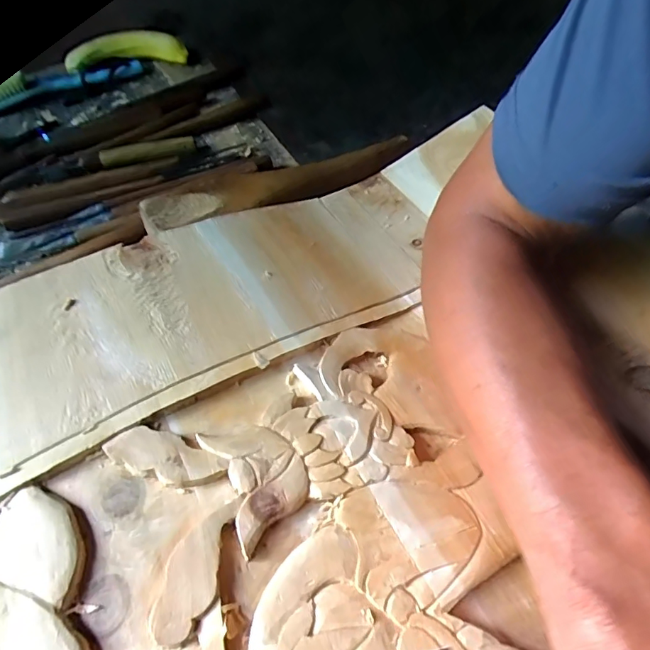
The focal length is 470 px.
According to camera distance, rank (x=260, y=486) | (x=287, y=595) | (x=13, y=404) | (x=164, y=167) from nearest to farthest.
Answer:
(x=287, y=595), (x=260, y=486), (x=13, y=404), (x=164, y=167)

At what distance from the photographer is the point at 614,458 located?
0.190 m

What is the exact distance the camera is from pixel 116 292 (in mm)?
306

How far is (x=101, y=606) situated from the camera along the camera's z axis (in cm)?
20.8

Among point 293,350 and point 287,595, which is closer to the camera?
point 287,595

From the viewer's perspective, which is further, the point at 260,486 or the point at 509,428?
the point at 260,486

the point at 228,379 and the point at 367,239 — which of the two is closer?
the point at 228,379

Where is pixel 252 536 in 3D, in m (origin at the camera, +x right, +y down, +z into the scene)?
(-0.034, 0.099, 0.221)

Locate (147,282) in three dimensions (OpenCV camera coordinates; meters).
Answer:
(-0.118, -0.028, 0.313)

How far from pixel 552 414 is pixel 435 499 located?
76mm

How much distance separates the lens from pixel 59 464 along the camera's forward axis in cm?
24.0

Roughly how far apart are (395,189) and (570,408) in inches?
10.99

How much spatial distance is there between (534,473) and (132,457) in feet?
0.626

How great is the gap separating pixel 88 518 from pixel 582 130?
0.985ft

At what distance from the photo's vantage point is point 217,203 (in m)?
0.396

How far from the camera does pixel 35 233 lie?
0.438m

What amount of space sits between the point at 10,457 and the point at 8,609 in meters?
0.072

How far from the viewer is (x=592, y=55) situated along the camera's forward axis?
0.214m

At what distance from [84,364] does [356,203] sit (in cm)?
25.6

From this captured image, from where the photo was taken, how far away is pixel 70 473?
243mm

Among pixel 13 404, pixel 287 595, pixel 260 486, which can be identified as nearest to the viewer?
pixel 287 595

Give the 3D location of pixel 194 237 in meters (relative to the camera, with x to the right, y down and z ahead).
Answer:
(-0.095, -0.064, 0.345)

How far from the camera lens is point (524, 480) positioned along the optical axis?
7.76 inches
